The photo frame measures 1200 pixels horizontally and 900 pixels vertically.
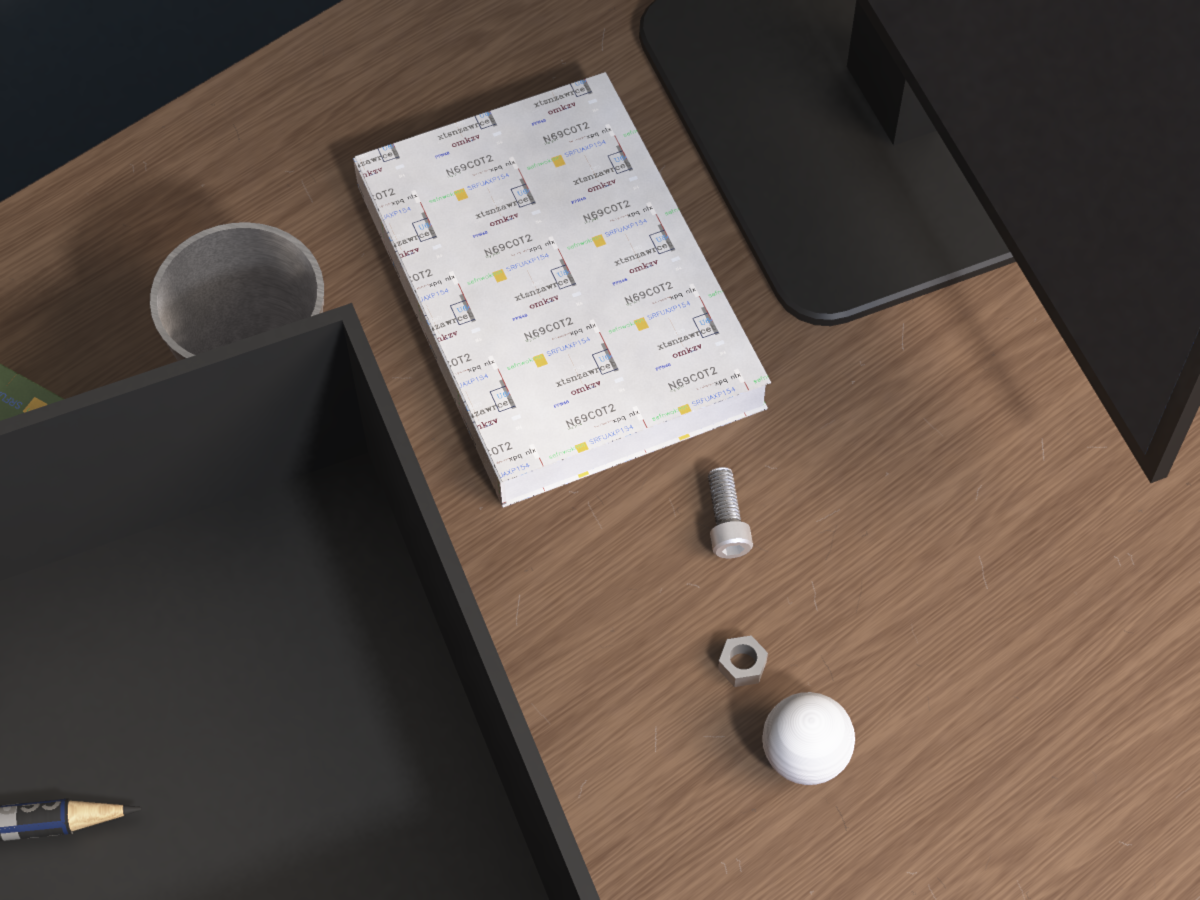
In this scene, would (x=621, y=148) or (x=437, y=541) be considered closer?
(x=437, y=541)

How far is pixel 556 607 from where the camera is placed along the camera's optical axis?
40.14 inches

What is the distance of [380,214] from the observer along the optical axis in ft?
3.597

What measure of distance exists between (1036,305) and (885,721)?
0.236 m

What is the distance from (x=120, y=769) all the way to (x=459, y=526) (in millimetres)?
189

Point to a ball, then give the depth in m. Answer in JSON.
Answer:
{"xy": [808, 738], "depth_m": 0.947}

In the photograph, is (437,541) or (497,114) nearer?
(437,541)

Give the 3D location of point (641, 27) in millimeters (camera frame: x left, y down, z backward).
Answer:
(-22, -222, -1172)

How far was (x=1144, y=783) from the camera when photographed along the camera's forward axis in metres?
0.977

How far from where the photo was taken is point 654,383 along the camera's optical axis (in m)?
1.048

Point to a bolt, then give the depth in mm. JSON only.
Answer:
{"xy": [727, 517], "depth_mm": 1026}

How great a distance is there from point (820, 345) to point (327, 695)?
29.4 cm

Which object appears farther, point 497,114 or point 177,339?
point 497,114

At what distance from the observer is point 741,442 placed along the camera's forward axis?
3.481 feet

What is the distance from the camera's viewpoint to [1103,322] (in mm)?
941

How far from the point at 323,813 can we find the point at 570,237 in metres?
0.306

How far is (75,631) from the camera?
101.2 cm

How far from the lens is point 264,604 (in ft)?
3.339

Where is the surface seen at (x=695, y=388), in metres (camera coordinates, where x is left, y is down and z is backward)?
(-0.045, -0.029, -1.046)
